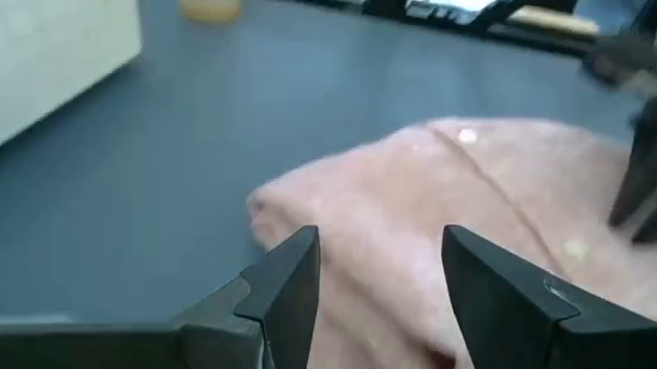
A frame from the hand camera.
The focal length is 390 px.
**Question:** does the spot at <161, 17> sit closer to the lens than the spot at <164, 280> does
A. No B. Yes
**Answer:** A

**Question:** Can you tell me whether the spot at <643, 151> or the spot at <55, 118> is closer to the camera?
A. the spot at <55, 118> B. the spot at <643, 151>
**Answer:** B

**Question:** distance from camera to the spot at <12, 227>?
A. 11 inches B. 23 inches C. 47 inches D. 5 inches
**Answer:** A

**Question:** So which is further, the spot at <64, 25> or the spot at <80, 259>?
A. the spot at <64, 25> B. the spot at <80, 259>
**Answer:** A

